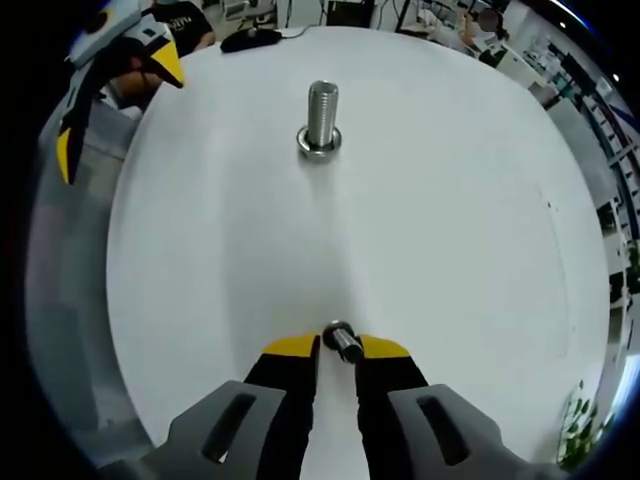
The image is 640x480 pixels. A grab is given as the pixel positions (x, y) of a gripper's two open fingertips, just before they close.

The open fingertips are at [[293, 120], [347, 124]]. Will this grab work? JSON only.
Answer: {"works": true}

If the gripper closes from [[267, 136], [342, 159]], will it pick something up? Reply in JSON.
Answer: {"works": false, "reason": "misses"}

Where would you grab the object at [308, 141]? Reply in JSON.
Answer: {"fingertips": [[289, 115], [354, 128]]}

